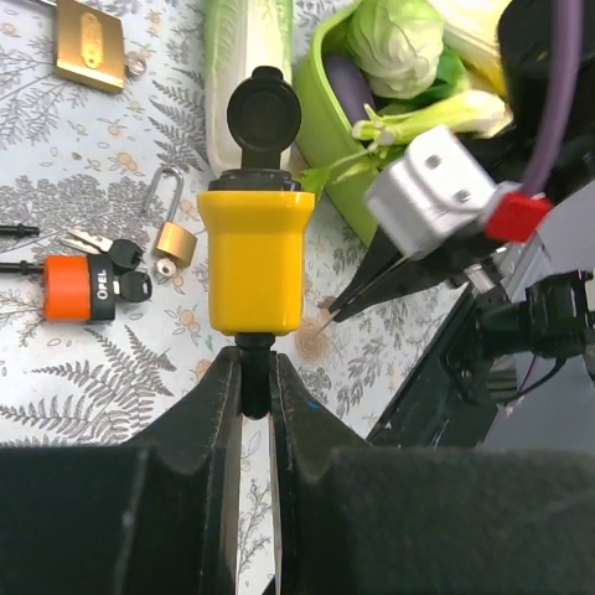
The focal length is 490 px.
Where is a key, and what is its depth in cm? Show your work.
Location: (125, 253)
Opposite edges: (67, 229), (138, 265)
Size in the image = √((138 − 67)² + (265 − 229)²) = 80 px
Real size ≈ 5.3 cm
Distance from the camera = focal length × real size ÷ size in the image = 490 × 5.3 ÷ 80 = 32.5 cm
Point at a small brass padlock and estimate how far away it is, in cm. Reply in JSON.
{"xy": [175, 244], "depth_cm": 36.9}
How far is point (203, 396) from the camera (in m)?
0.104
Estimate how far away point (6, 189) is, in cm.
31.7
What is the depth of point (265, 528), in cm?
37.2
